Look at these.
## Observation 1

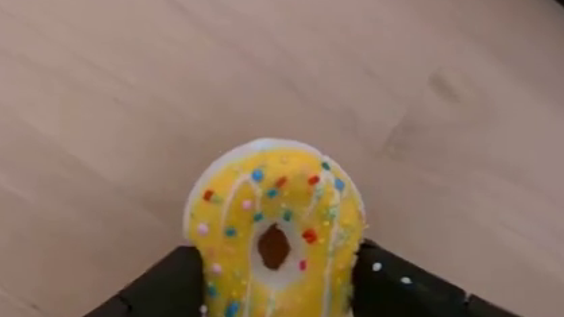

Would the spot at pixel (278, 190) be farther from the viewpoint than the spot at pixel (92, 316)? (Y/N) Y
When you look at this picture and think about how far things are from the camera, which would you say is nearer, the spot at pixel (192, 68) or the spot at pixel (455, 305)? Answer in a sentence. The spot at pixel (455, 305) is the nearer one.
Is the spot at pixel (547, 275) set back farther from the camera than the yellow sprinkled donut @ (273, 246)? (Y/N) Y
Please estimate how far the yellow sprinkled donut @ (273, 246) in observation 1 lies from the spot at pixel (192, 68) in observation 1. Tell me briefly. Roughly 47mm in a straight line.
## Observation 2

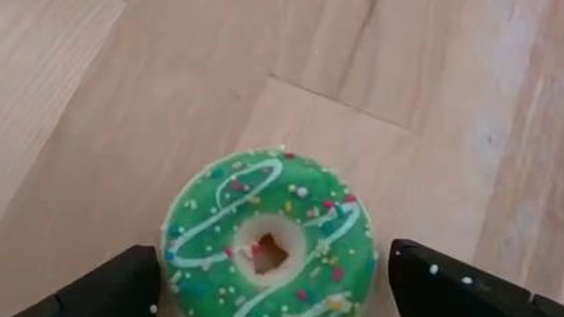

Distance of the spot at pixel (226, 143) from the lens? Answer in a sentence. The spot at pixel (226, 143) sits about 110mm away.
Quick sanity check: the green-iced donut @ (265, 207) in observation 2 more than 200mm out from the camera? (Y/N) N
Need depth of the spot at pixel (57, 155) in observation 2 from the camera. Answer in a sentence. The spot at pixel (57, 155) in observation 2 sits about 101mm away.
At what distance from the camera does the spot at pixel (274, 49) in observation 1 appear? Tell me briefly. 110mm from the camera.
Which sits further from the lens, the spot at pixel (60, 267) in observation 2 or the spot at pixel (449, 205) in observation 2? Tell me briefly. Farther: the spot at pixel (449, 205) in observation 2
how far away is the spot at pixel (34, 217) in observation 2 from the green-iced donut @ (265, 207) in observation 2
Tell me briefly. About 54mm, straight-line.
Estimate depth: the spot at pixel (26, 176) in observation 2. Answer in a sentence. I'd estimate 98mm.
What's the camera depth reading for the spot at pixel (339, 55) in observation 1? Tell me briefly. Looks like 113mm.
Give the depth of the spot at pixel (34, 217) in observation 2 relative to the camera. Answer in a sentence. The camera is 95mm from the spot at pixel (34, 217) in observation 2.
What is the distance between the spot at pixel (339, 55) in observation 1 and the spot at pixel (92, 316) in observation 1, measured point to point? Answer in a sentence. I get 83mm.
